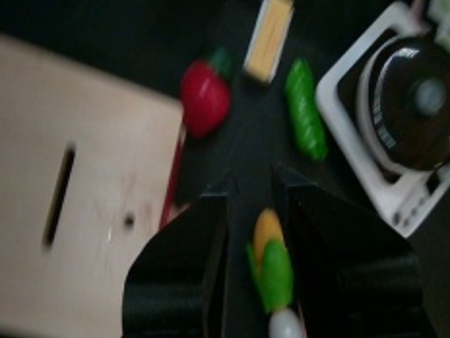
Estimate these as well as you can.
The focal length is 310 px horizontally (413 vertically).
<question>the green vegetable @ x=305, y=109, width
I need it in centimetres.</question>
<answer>Around 2.7 centimetres, I'd say.</answer>
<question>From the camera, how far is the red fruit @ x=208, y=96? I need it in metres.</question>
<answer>Depth: 0.296 metres.</answer>
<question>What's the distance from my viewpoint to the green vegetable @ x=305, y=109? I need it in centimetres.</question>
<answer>Around 33.4 centimetres.</answer>
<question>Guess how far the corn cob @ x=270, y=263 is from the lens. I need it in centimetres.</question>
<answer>29.4 centimetres.</answer>
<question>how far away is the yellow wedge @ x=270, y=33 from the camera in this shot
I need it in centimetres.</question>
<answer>The camera is 33.4 centimetres from the yellow wedge @ x=270, y=33.</answer>
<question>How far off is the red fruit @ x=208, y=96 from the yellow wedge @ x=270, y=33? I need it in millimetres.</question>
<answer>My estimate is 91 millimetres.</answer>
